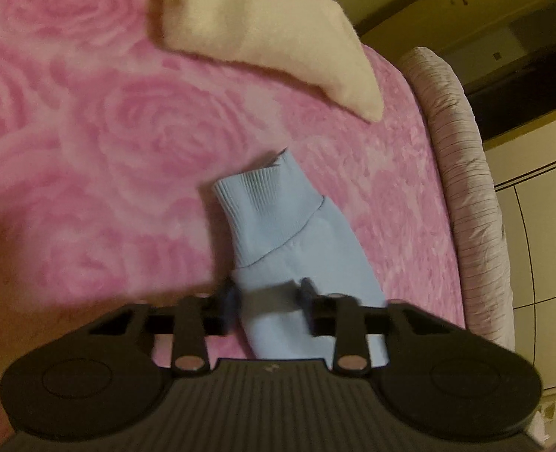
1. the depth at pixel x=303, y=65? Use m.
0.225 m
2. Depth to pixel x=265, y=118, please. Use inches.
8.9 in
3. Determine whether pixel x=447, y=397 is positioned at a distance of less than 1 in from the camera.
nope
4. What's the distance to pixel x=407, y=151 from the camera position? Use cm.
47.5 cm
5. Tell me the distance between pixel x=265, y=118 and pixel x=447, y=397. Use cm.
22.6 cm
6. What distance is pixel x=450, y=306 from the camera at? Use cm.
48.1 cm
